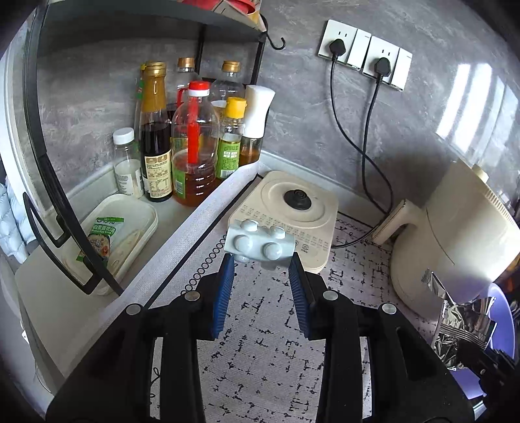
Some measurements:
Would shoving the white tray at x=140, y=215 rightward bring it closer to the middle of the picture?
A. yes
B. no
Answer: A
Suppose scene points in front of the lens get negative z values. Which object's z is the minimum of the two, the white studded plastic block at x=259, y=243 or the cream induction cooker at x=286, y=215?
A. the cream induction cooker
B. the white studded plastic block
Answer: A
